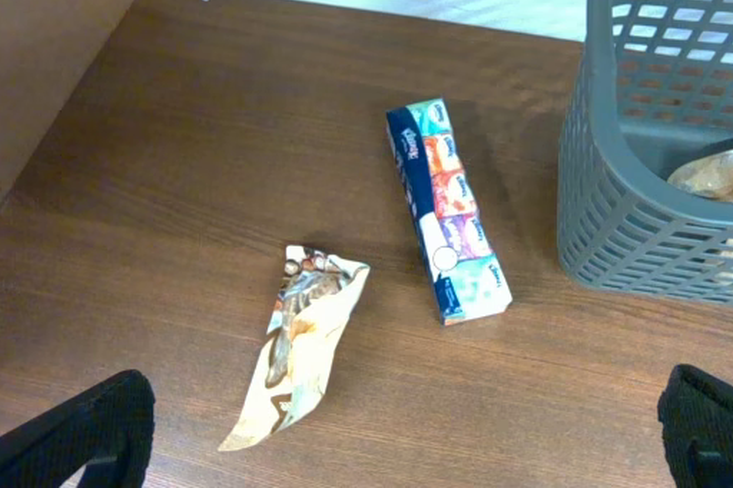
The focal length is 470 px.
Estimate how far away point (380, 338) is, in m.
0.510
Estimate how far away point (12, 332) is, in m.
0.508
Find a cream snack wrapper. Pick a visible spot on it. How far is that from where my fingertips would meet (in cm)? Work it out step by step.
Where the fingertips would meet: at (424, 396), depth ≈ 9.5 cm
Cream snack wrapper: at (324, 279), depth ≈ 47.9 cm
Ahead = object depth - fingertip depth = 47.9 - 9.5 = 38.4 cm
Right of the fingertips ≈ -10.7 cm
Down from the fingertips ≈ 1.6 cm
Straight-line distance = √(ahead² + right² + down²) = √(38.4² + (-10.7)² + 1.6²) = 39.9 cm
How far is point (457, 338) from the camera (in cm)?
51.1
